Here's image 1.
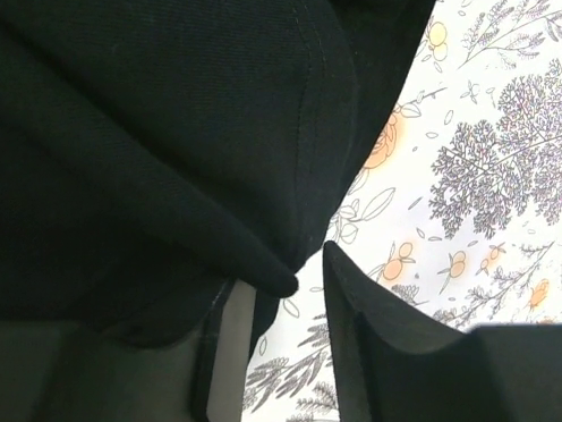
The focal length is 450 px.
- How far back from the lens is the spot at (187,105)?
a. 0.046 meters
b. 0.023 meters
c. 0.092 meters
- c
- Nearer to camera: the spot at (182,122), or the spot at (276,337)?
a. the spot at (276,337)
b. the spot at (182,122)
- b
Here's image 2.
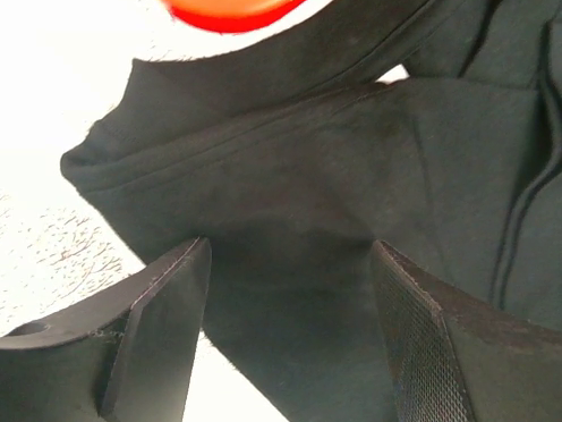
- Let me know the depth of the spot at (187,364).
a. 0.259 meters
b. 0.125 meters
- b
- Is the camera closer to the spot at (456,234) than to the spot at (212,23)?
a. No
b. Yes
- a
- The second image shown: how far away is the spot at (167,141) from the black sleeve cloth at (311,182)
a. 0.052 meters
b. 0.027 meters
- a
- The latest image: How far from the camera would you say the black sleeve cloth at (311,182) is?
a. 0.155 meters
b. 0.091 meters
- a
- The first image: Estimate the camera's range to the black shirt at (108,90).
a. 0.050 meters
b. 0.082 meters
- b
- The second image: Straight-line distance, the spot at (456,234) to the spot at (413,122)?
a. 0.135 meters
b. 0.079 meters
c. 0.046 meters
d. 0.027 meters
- c
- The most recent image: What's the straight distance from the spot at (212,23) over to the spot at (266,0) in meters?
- 0.012 meters
